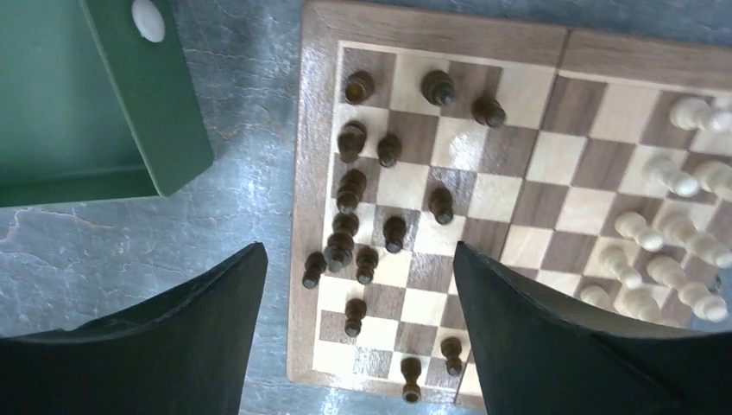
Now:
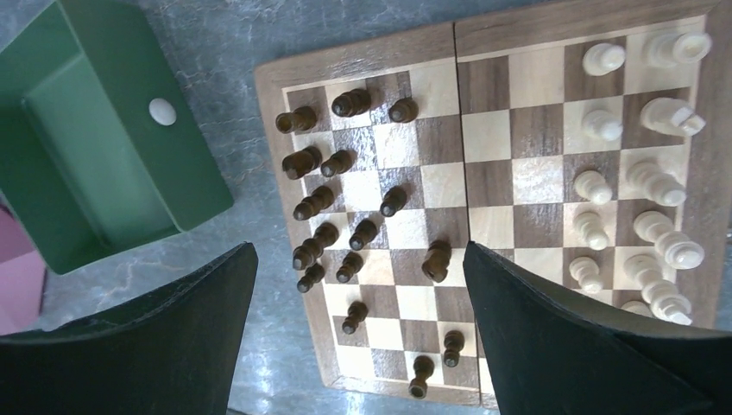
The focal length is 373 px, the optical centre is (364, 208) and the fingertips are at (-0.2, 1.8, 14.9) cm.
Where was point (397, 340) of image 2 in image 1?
[390, 341]
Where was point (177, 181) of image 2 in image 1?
[160, 125]
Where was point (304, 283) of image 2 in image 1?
[311, 277]
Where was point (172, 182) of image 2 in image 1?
[154, 126]
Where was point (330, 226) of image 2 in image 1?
[353, 216]
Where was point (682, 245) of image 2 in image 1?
[703, 297]
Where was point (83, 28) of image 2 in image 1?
out of view
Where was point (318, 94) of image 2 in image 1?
[385, 62]
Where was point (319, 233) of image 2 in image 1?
[343, 224]
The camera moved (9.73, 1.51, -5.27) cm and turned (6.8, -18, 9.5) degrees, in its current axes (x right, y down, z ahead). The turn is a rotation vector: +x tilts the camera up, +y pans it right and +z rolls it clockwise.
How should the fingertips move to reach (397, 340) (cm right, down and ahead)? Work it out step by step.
In image 1: (390, 341)
Lens distortion: small
Corrected for the turn = (390, 341) rotated by (-6.8, 18, -9.5) degrees = (549, 390)
Disparity in x = 549 − 397 = 152 px
Pixels from centre = 549 − 364 = 185 px
Depth = (focal length × move right − pixels from centre × move ahead) ÷ disparity = (373 × 9.73 − 185 × (-5.27)) ÷ 152 = (3629.29 − (-974.95)) ÷ 152 = 4604.24 ÷ 152 = 30.3 cm
Right of the camera = (x − centre x) × depth ÷ focal length = (397 − 364) × 30.3 ÷ 373 = 2.7 cm
Down from the camera = (y − centre y) × depth ÷ focal length = (340 − 208) × 30.3 ÷ 373 = 10.7 cm
From the fingertips = (right, down, depth) − fingertips = (2.7, 10.7, 30.3) − (-0.2, 1.8, 14.9) = (2.9, 8.9, 15.4) cm
Between the fingers? no
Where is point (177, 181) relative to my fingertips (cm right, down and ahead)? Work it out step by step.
In image 1: (160, 125)
Lens distortion: small
Corrected for the turn = (160, 125) rotated by (-6.8, 18, -9.5) degrees = (289, 198)
Disparity in x = 289 − 177 = 112 px
Pixels from centre = 289 − 364 = -75 px
Depth = (focal length × move right − pixels from centre × move ahead) ÷ disparity = (373 × 9.73 − (-75) × (-5.27)) ÷ 112 = (3629.29 − 395.25) ÷ 112 = 3234.04 ÷ 112 = 28.9 cm
Right of the camera = (x − centre x) × depth ÷ focal length = (177 − 364) × 28.9 ÷ 373 = -14.5 cm
Down from the camera = (y − centre y) × depth ÷ focal length = (181 − 208) × 28.9 ÷ 373 = -2.1 cm
From the fingertips = (right, down, depth) − fingertips = (-14.5, -2.1, 28.9) − (-0.2, 1.8, 14.9) = (-14.3, -3.9, 14.0) cm
Between the fingers? no
